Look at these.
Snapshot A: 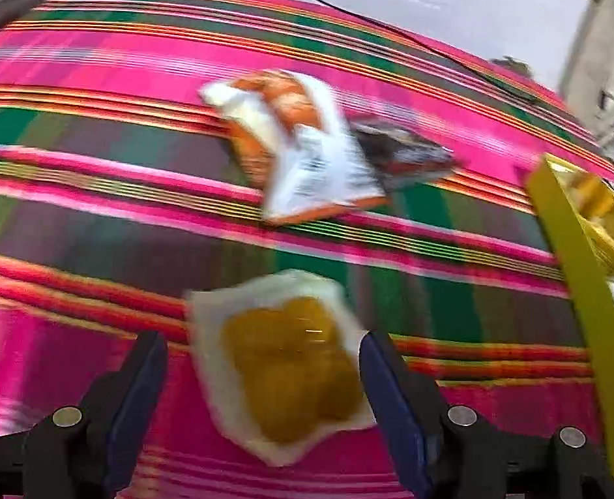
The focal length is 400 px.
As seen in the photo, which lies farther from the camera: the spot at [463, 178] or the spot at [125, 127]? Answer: The spot at [463, 178]
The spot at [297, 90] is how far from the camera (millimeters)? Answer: 181 millimetres
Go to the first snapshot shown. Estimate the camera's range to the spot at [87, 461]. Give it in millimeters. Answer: 61 millimetres
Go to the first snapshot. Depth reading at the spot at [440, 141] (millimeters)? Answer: 301 millimetres
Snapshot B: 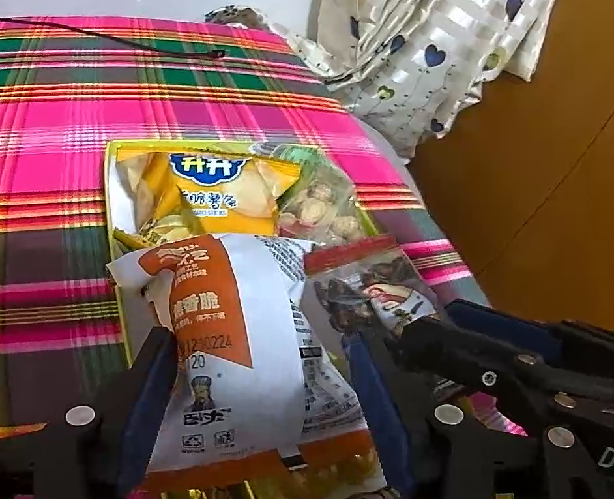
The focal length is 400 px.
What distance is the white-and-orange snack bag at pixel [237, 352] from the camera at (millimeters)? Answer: 110 millimetres
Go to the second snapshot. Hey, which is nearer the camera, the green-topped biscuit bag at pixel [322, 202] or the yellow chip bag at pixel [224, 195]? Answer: The yellow chip bag
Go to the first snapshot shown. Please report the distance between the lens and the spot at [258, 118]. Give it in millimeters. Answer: 190 millimetres
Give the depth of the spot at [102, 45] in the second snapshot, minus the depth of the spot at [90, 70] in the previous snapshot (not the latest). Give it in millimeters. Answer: 96 millimetres
